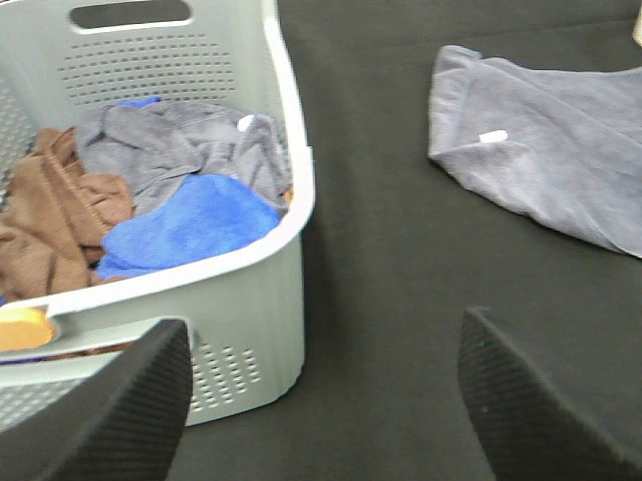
Q1. From the camera, how far is the blue cloth located at [215, 215]?
A1. The depth is 0.416 metres.

Q2. How far is the brown cloth located at [63, 207] beyond where the jaws currently end, along the gripper axis?
A2. Around 0.294 metres to go.

Q3. So if I just push forward from here, do I pass within 0.046 metres of the blue cloth located at [215, 215]? Answer yes or no.
A3. no

Q4. Give the horizontal offset in the image from the fingertips to the brown cloth located at [63, 207].
A4. Just about 0.209 metres left.

